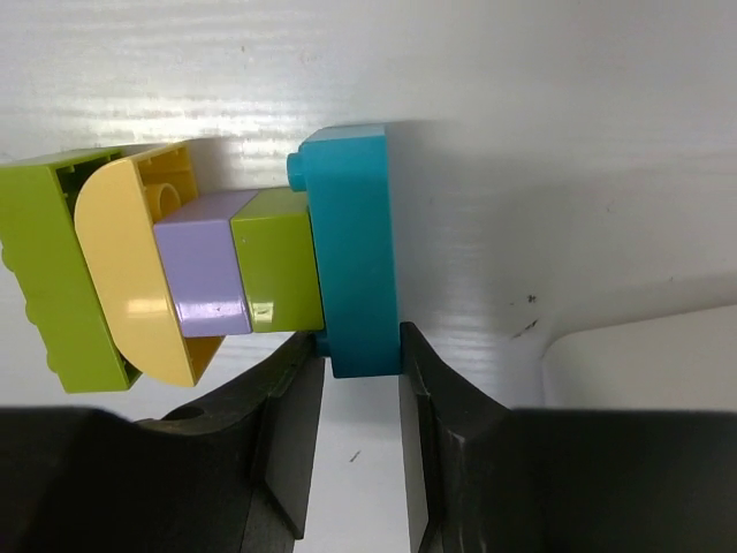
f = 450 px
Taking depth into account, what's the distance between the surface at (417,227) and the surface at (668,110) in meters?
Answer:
0.078
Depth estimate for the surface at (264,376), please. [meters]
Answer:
0.095
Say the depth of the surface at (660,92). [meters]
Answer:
0.125
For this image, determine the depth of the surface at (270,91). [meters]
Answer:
0.125
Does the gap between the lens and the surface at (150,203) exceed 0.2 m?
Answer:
no
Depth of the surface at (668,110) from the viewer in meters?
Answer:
0.126
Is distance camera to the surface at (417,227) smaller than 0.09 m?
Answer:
no
